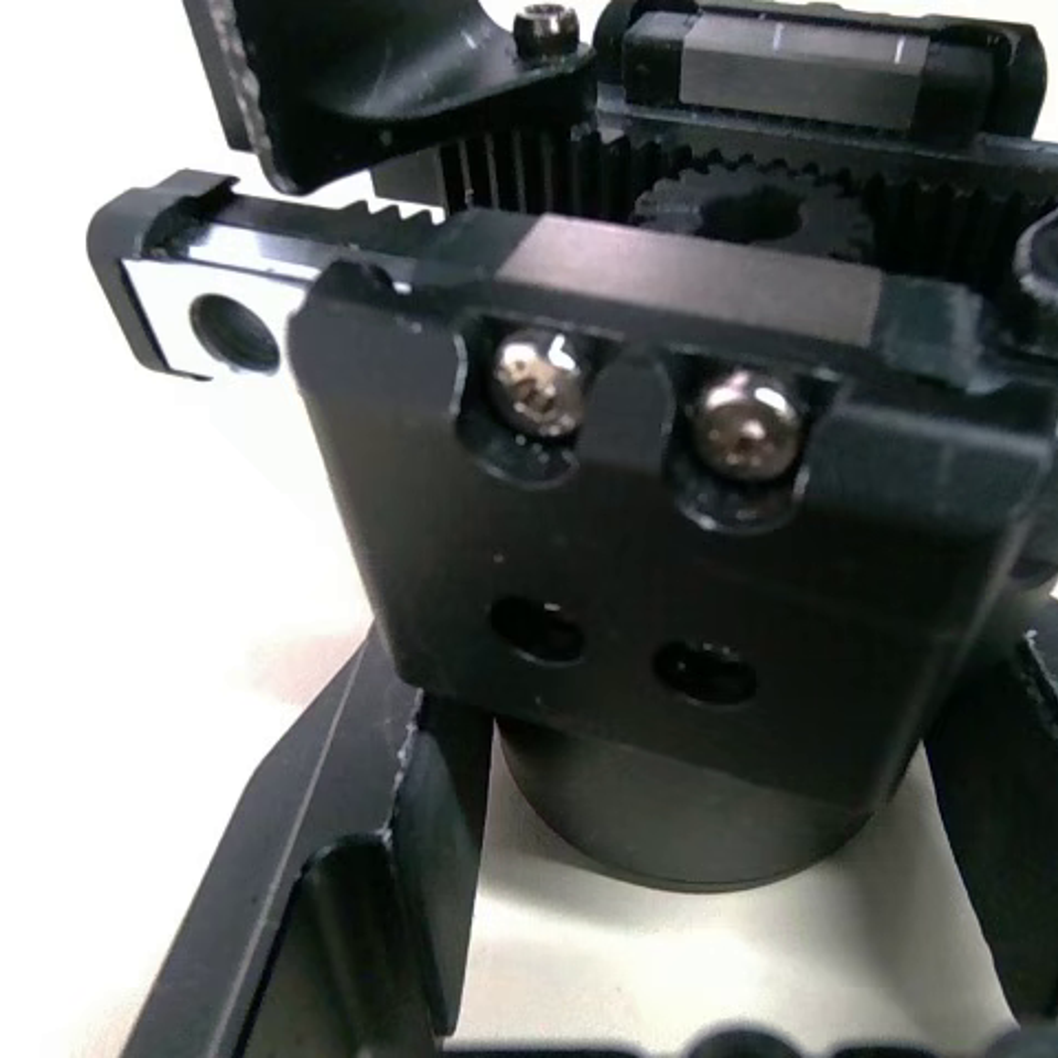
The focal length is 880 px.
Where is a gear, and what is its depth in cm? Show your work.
Pixel: (772, 208)
Edge pixels: (654, 186), (871, 222)
Apparent span = sqrt((871 - 654)**2 + (222 - 186)**2) = 220 px
Actual span ~ 1.5 cm
Depth = focal length * actual span / apparent span = 880 * 1.5 / 220 = 6.0 cm
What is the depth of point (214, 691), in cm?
9.6
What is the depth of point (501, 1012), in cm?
8.0
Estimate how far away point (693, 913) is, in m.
0.084
